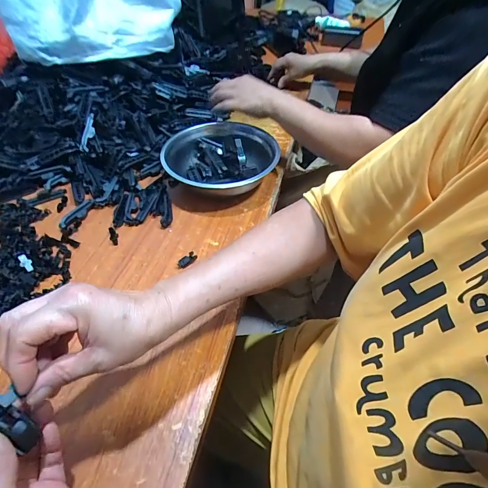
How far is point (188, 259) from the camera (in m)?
0.465
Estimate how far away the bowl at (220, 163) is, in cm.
58.5
